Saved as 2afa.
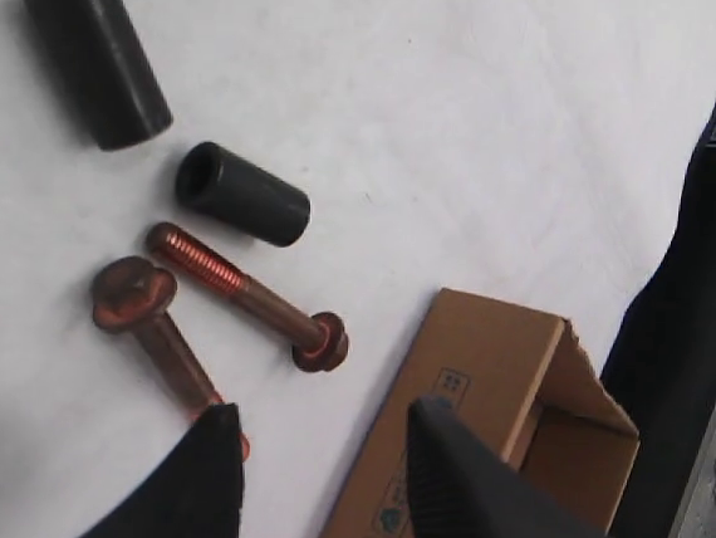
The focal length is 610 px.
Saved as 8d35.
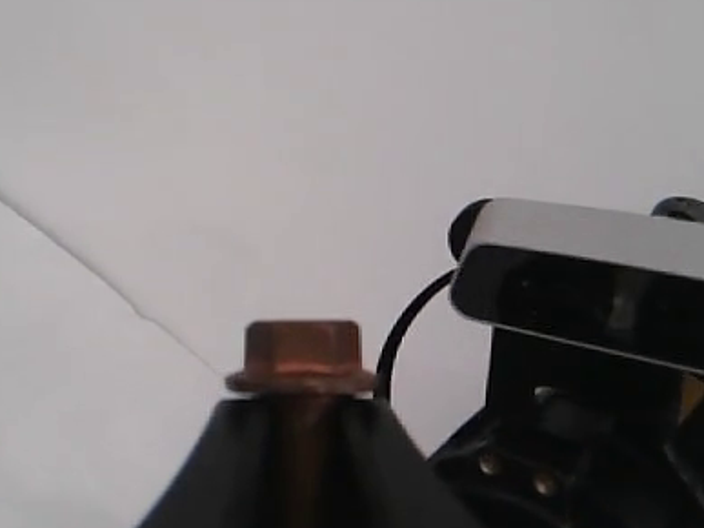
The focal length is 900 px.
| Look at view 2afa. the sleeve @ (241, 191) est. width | 17 mm |
